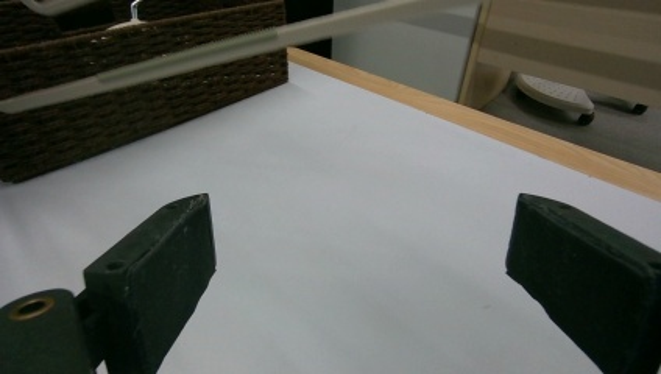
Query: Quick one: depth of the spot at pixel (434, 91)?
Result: The depth at the spot at pixel (434, 91) is 1555 millimeters.
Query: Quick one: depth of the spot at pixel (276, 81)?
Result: The depth at the spot at pixel (276, 81) is 523 millimeters.
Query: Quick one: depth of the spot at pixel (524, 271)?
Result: The depth at the spot at pixel (524, 271) is 87 millimeters.
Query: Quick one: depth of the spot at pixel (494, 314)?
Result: The depth at the spot at pixel (494, 314) is 237 millimeters.
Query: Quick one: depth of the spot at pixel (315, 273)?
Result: The depth at the spot at pixel (315, 273) is 266 millimeters.
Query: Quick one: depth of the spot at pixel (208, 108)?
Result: The depth at the spot at pixel (208, 108) is 457 millimeters.
